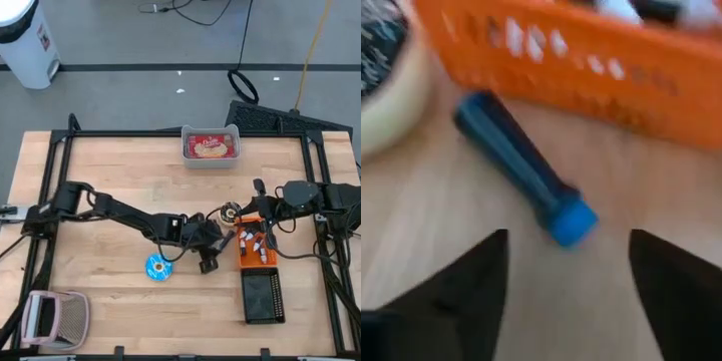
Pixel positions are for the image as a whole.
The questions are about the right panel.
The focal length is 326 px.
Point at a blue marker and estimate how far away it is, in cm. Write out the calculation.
Position in the image: (527, 167)
Opposite edges: (466, 98), (584, 237)
Size in pixels = sqrt((584 - 466)**2 + (237 - 98)**2) = 182 px
Actual size ~ 6.4 cm
Distance = focal length * actual size / size in pixels = 326 * 6.4 / 182 = 11.5 cm
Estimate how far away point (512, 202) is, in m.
0.123
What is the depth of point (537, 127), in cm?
13.8
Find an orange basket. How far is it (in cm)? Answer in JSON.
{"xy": [646, 69], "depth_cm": 10.2}
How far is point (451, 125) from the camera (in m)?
0.132
